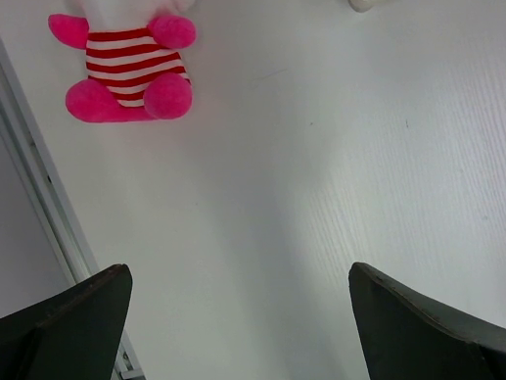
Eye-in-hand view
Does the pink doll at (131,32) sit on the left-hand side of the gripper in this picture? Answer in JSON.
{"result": true}
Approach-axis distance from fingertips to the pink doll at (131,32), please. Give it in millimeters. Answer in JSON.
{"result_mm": 224}
